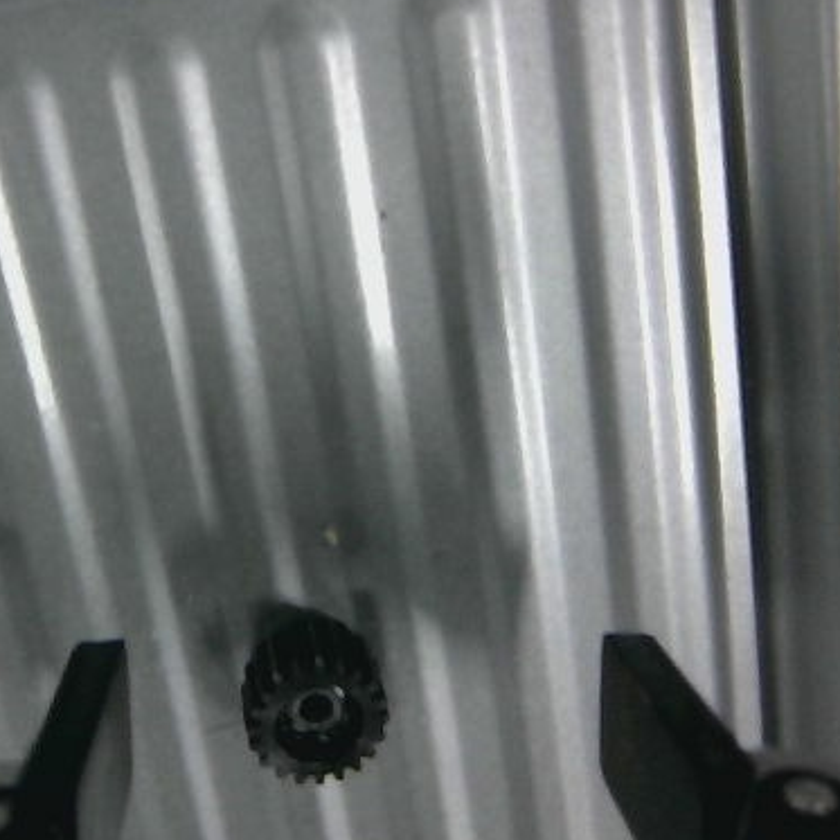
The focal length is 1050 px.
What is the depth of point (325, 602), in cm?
16.3
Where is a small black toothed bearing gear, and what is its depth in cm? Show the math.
Location: (316, 710)
Endpoints: (296, 614), (328, 775)
Size in pixels = √((328 − 296)² + (775 − 614)²) = 164 px
True size ≈ 2.4 cm
Depth = focal length × true size / size in pixels = 1050 × 2.4 / 164 = 15.4 cm
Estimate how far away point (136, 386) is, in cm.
15.3
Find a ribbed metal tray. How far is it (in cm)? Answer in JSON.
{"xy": [147, 217], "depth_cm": 14.7}
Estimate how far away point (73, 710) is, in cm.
13.0
